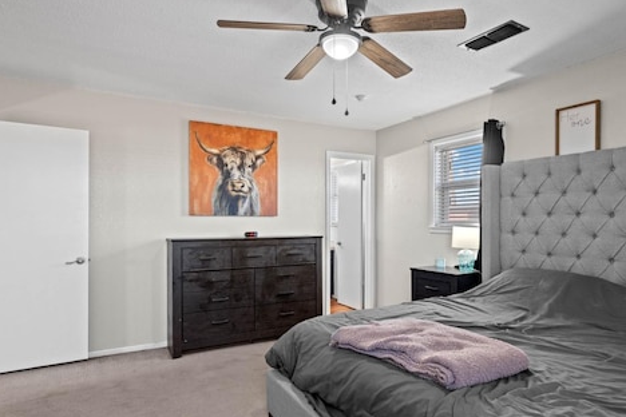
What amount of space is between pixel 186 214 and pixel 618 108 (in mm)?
3698

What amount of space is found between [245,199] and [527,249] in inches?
109

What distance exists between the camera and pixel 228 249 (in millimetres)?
3878

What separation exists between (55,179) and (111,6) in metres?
1.76

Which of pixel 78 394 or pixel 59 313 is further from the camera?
pixel 59 313

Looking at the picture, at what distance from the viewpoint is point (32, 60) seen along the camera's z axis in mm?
3149

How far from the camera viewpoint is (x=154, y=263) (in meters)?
3.98

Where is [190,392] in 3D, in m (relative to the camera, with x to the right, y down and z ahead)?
(-0.86, 1.30, 2.82)

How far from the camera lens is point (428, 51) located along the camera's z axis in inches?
113

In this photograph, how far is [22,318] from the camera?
3316mm

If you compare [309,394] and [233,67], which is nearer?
[309,394]

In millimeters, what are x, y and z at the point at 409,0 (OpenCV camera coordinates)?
(521, -1105, 2241)

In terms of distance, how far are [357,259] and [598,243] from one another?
3094mm

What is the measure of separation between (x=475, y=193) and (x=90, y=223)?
356 centimetres

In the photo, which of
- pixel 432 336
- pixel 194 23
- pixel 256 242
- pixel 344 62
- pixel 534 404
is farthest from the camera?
pixel 256 242

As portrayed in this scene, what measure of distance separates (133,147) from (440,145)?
9.97 ft

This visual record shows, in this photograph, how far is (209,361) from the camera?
3.46m

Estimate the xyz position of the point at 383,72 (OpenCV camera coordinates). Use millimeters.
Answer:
(554, -1056, 3257)

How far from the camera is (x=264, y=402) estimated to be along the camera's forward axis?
2623mm

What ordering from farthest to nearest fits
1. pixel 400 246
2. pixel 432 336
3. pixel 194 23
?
pixel 400 246 > pixel 194 23 > pixel 432 336

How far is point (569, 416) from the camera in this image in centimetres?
106

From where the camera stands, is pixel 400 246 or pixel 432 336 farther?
pixel 400 246

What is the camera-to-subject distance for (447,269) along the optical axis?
366cm
